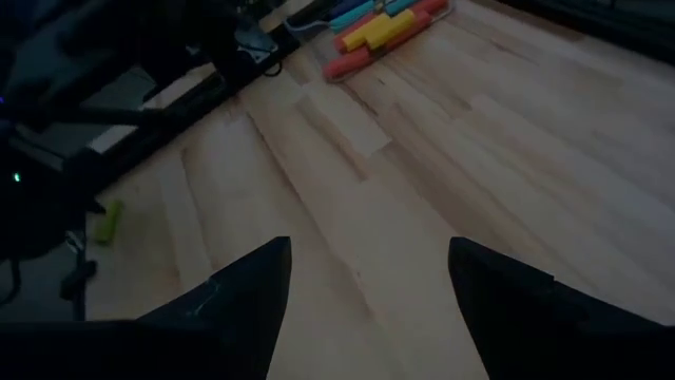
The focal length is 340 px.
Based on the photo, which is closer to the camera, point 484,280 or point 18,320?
point 484,280

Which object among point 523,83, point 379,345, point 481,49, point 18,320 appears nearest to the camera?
point 379,345

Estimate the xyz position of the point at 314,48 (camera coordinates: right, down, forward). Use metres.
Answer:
(-0.044, -0.250, 0.599)

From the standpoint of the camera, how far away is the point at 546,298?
6.7cm

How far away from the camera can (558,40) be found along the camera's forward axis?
1.353 feet

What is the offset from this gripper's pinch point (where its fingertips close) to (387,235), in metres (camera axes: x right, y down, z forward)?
(0.039, 0.027, 0.251)

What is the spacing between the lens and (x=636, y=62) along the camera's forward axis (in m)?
0.360

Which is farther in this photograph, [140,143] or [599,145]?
[140,143]

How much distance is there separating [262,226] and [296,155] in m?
0.109

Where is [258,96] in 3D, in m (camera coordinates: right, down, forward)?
(-0.138, -0.161, 0.584)

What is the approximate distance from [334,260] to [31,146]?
558 mm

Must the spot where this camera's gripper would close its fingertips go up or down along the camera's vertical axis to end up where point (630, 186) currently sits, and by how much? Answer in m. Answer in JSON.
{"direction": "up", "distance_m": 0.023}

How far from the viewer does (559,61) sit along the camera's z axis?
396 millimetres

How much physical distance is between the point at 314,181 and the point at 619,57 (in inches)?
14.39

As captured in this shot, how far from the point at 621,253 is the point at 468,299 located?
26.6 centimetres

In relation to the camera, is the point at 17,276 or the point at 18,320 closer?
the point at 18,320

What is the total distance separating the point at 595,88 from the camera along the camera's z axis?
0.361 meters

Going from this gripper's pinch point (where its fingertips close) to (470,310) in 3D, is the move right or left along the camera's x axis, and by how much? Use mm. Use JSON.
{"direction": "right", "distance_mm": 25}

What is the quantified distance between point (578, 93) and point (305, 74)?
382 mm

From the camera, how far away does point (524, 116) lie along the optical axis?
374mm

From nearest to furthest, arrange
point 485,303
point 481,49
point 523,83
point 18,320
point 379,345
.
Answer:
1. point 485,303
2. point 379,345
3. point 523,83
4. point 481,49
5. point 18,320

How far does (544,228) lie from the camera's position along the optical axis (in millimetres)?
307

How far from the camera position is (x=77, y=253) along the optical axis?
1.757 ft

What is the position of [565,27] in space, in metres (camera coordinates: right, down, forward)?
(0.276, -0.201, 0.418)

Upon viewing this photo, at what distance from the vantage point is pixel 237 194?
47.6 centimetres

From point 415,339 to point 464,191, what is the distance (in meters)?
0.153

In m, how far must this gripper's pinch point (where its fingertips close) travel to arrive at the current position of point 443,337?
0.224
